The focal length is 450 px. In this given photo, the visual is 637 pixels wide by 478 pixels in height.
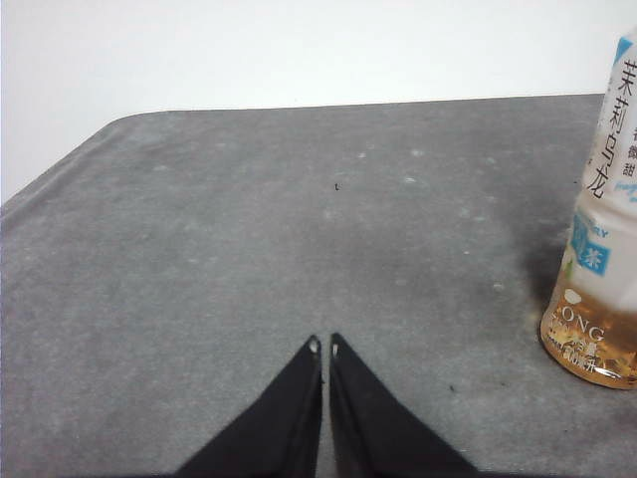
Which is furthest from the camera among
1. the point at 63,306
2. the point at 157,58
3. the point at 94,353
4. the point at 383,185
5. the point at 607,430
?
the point at 157,58

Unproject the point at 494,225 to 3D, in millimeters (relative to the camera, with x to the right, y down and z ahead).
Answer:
(144, -12, 389)

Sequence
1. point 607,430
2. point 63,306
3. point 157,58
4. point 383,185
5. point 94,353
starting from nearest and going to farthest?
1. point 607,430
2. point 94,353
3. point 63,306
4. point 383,185
5. point 157,58

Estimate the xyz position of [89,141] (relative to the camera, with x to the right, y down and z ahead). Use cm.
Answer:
(-32.6, -13.5, 62.5)

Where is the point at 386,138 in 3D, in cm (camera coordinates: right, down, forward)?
(7.7, -12.8, 57.3)

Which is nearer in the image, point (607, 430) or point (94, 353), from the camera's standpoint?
point (607, 430)

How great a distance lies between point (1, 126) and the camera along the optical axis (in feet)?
2.31

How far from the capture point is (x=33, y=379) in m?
0.27

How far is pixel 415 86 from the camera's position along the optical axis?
0.66 m

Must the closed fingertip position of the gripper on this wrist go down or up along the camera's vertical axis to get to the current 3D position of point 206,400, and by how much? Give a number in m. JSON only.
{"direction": "down", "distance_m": 0.061}

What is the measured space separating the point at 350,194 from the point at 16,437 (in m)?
0.32

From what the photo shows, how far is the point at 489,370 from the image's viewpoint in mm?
261

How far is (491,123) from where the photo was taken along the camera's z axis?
1.948 ft

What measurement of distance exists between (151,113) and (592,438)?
0.70m

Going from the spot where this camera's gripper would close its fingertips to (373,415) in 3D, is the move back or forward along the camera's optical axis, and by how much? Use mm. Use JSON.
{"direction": "back", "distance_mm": 42}

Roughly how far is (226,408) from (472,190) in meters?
0.31

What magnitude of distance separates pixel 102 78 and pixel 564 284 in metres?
0.68

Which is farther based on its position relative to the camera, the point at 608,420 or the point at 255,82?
the point at 255,82

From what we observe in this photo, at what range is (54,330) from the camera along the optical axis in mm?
310

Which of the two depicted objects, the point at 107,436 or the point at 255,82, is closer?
the point at 107,436

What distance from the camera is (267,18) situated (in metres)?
0.62

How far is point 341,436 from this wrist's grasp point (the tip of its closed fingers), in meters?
0.03

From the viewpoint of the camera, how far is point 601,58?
24.96 inches

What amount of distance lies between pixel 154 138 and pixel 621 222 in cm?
57.0

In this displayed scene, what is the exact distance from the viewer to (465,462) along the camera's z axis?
69 millimetres

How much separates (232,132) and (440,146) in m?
0.28

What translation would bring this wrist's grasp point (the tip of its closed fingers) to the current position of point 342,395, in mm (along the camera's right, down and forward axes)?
(2, 2, -31)
